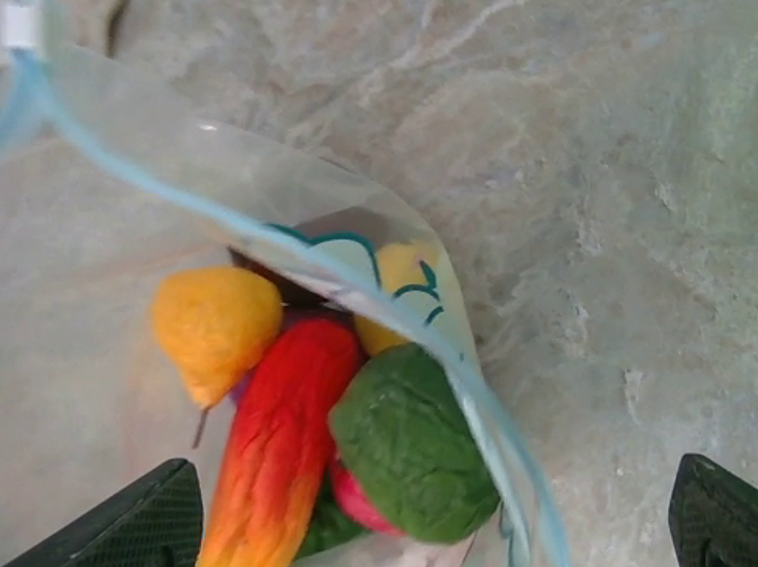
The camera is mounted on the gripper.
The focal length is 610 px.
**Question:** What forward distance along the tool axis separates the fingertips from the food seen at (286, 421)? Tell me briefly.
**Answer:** The food seen at (286, 421) is 4.9in ahead.

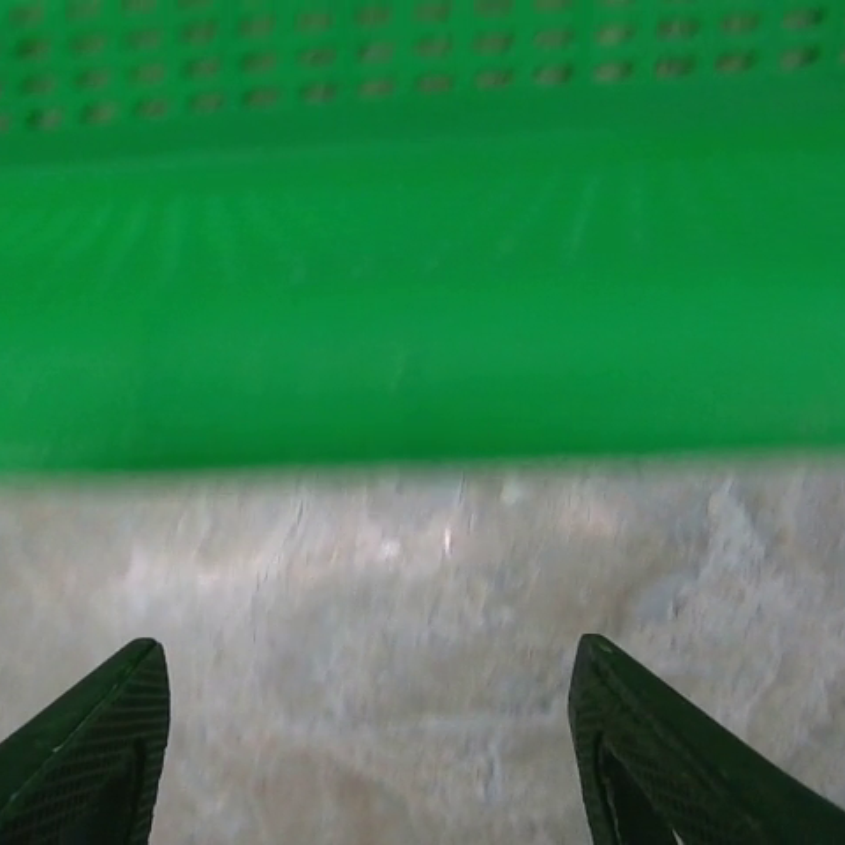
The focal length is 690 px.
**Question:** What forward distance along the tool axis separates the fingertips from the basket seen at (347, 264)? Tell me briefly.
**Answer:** The basket seen at (347, 264) is 3.1in ahead.

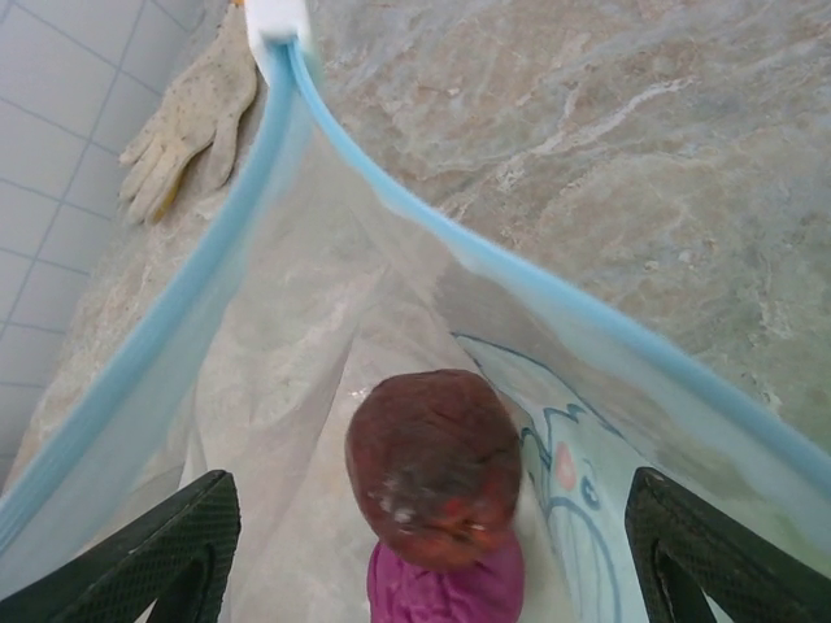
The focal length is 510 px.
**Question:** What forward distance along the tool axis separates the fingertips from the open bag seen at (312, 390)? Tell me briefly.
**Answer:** The open bag seen at (312, 390) is 8.7in ahead.

